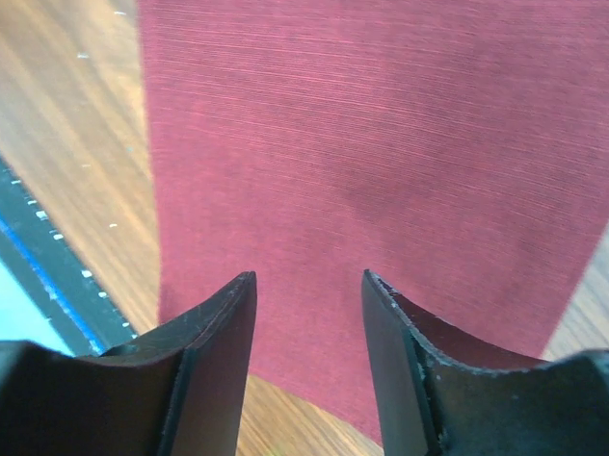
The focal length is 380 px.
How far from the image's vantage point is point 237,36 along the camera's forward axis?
0.645 feet

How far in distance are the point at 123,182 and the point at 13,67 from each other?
0.12 metres

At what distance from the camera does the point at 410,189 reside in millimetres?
185

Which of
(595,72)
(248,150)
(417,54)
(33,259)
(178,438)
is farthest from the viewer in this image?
(33,259)

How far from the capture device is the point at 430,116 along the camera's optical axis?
16.9 cm

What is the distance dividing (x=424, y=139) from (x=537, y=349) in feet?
0.39

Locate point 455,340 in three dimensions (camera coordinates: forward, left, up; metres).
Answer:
(0.080, -0.032, -0.024)

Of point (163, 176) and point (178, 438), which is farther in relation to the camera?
point (163, 176)

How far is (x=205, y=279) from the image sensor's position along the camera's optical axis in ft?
0.90

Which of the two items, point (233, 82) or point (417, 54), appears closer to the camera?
point (417, 54)

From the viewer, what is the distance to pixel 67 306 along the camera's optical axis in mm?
375

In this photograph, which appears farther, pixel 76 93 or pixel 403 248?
pixel 76 93

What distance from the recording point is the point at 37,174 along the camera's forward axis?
1.064 ft

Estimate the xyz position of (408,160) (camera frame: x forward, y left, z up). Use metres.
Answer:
(0.181, -0.050, 0.032)

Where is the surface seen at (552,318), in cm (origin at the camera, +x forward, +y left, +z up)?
(17.6, -11.8, -4.3)

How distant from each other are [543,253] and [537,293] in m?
0.02

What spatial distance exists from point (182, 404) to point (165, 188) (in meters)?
0.22

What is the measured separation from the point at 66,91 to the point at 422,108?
24.7 centimetres

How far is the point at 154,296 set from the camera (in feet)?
1.02

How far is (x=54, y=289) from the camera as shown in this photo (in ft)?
1.23

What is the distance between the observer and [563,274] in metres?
0.17

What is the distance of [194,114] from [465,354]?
0.21 m

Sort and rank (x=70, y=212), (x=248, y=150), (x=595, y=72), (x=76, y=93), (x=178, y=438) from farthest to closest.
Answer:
(x=70, y=212), (x=76, y=93), (x=248, y=150), (x=595, y=72), (x=178, y=438)
